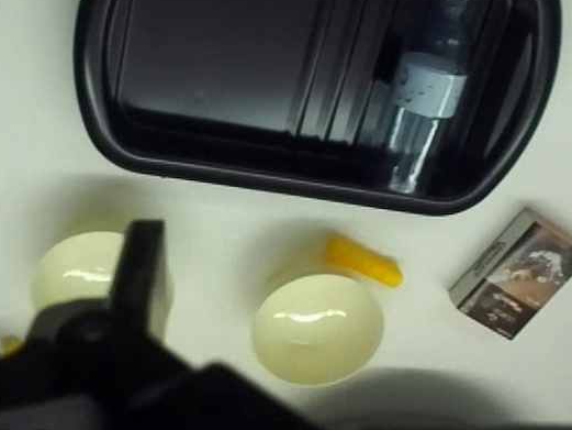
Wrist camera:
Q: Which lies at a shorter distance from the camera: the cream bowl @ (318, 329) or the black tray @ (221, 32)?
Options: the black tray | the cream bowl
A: the black tray
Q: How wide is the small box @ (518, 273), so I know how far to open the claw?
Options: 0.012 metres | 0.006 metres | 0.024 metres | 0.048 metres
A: 0.048 metres
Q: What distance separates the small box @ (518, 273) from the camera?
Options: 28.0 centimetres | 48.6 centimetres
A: 48.6 centimetres
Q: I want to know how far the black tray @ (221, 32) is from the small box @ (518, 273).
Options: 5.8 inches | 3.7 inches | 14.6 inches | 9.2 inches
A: 9.2 inches
